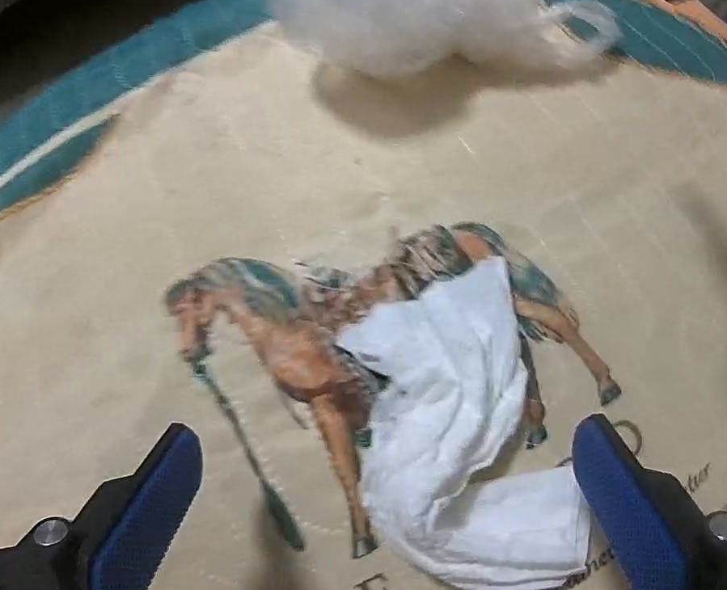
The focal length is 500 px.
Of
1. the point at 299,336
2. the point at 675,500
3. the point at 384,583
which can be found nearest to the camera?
the point at 675,500

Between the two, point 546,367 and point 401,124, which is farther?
point 401,124

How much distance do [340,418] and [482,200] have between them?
0.286ft

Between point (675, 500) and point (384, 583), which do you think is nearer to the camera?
point (675, 500)

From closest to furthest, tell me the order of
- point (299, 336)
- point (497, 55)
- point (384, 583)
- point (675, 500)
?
point (675, 500), point (384, 583), point (299, 336), point (497, 55)

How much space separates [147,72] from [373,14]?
113mm

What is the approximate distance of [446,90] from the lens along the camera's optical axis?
0.610ft

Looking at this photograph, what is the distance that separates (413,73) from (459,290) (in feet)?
0.315

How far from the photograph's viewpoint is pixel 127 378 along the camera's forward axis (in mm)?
156

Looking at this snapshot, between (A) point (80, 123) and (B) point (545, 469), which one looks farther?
(A) point (80, 123)

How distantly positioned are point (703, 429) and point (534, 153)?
0.115m

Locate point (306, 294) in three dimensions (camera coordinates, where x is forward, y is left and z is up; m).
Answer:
(0.161, 0.019, 0.000)

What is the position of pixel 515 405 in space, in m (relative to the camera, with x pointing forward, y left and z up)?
(0.134, -0.043, -0.031)

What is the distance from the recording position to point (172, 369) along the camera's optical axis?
15.6 centimetres

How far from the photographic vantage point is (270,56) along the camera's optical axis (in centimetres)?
19.8

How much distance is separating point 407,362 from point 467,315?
2.3 centimetres

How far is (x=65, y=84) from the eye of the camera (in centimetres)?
20.1

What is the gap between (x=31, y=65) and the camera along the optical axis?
0.601 m

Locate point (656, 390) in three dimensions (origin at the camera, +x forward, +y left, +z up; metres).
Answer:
(0.135, -0.091, -0.030)

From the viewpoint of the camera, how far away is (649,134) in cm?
16.8

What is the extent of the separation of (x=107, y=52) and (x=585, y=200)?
0.757ft

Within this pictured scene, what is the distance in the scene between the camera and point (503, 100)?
0.182m

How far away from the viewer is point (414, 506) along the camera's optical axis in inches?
4.71
